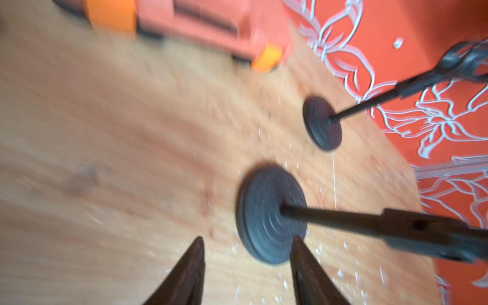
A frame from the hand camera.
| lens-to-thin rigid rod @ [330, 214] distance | 166 millimeters |
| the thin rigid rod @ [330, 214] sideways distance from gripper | Right: 81 millimeters |
